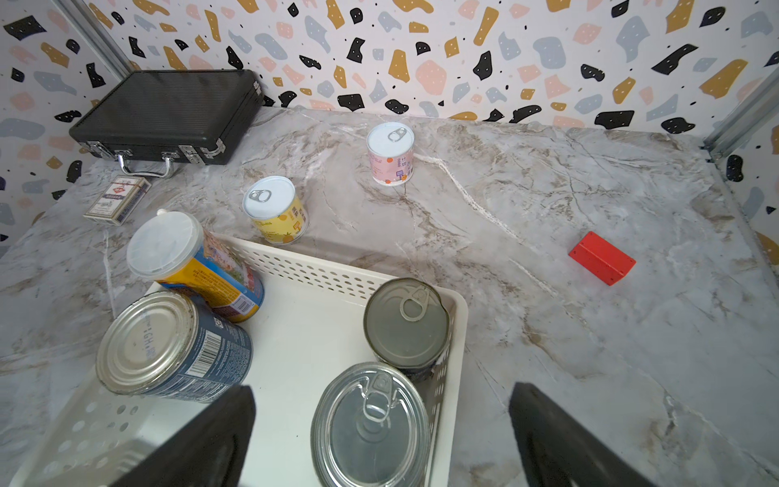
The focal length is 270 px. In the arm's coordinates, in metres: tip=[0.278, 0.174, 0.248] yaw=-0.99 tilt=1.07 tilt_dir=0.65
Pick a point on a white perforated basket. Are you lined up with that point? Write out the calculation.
White perforated basket: pixel (304, 328)
Spot straight below the gripper: (404, 421)
Error right in the picture ≈ -0.129 m
Error up in the picture ≈ 0.098 m
Picture right, in the arm's axes = (cos(yaw), sin(yaw)) = (cos(-0.99), sin(-0.99)) = (0.549, -0.836)
Picture up, in the arm's axes = (-sin(yaw), cos(yaw)) = (0.836, 0.549)
Move = error right × picture right + error up × picture up = -0.129 × (0.549, -0.836) + 0.098 × (0.836, 0.549) = (0.011, 0.162) m
New position = tip + move = (0.278, 0.174) + (0.011, 0.162) = (0.289, 0.336) m
Distance to move = √(0.011² + 0.162²) = 0.162 m
Lined up (within 0.02 m)? 0.162 ≥ 0.02, so no
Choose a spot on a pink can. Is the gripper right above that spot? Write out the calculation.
Pink can: pixel (390, 137)
Spot straight below the gripper: (404, 421)
Error right in the picture ≈ -0.012 m
Error up in the picture ≈ 0.359 m
Picture right, in the arm's axes = (cos(yaw), sin(yaw)) = (cos(-0.99), sin(-0.99)) = (0.549, -0.836)
Picture up, in the arm's axes = (-sin(yaw), cos(yaw)) = (0.836, 0.549)
Move = error right × picture right + error up × picture up = -0.012 × (0.549, -0.836) + 0.359 × (0.836, 0.549) = (0.294, 0.207) m
New position = tip + move = (0.278, 0.174) + (0.294, 0.207) = (0.572, 0.381) m
Distance to move = √(0.294² + 0.207²) = 0.360 m
Lined up (within 0.02 m)? 0.360 ≥ 0.02, so no
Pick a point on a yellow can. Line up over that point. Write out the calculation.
Yellow can: pixel (274, 208)
Spot straight below the gripper: (404, 421)
Error right in the picture ≈ -0.174 m
Error up in the picture ≈ 0.234 m
Picture right, in the arm's axes = (cos(yaw), sin(yaw)) = (cos(-0.99), sin(-0.99)) = (0.549, -0.836)
Picture up, in the arm's axes = (-sin(yaw), cos(yaw)) = (0.836, 0.549)
Move = error right × picture right + error up × picture up = -0.174 × (0.549, -0.836) + 0.234 × (0.836, 0.549) = (0.100, 0.274) m
New position = tip + move = (0.278, 0.174) + (0.100, 0.274) = (0.378, 0.448) m
Distance to move = √(0.100² + 0.274²) = 0.292 m
Lined up already (within 0.02 m)? 0.292 ≥ 0.02, so no
